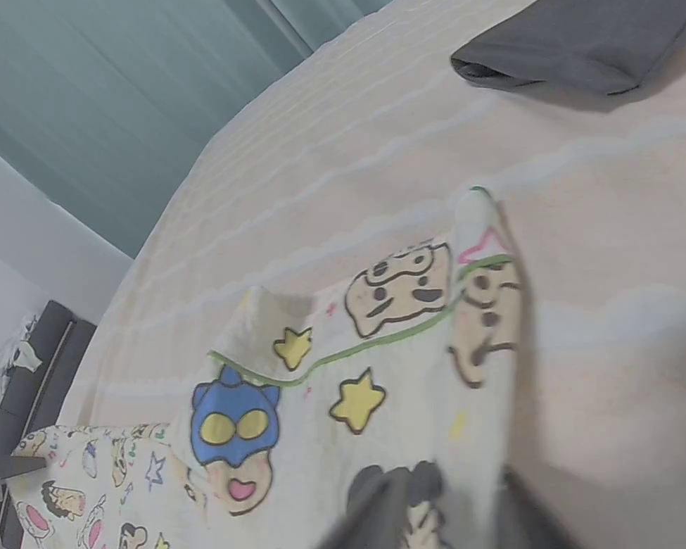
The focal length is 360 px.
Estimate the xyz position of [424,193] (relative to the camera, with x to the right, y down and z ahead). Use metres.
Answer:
(0.040, -0.040, 0.176)

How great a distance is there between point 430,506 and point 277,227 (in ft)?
0.78

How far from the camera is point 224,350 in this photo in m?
0.15

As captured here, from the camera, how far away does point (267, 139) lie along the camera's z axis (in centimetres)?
53.2

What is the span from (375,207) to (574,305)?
12.9cm

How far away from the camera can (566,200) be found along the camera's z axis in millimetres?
113

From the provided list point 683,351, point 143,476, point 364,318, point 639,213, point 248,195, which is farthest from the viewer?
point 248,195

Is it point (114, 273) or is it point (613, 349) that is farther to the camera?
point (114, 273)

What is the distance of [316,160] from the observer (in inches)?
12.57

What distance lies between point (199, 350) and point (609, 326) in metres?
0.25

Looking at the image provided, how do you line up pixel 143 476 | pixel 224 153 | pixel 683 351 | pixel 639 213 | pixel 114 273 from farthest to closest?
pixel 114 273 → pixel 224 153 → pixel 143 476 → pixel 639 213 → pixel 683 351

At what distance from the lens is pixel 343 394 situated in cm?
13.0

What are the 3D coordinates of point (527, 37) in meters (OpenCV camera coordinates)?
(0.087, -0.123, 0.149)

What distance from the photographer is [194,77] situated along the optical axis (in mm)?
1284

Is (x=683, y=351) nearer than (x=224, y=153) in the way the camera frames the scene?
Yes

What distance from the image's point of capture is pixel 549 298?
9.7cm

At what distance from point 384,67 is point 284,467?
39.6 centimetres

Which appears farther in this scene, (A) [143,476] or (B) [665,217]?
(A) [143,476]

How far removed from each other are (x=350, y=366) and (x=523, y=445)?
72 mm

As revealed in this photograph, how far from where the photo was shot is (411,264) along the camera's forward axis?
0.479 feet

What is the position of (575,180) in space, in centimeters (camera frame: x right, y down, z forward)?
(8.5, -3.6, 11.5)

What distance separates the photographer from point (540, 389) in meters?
0.08

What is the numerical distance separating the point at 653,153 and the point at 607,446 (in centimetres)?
10.4
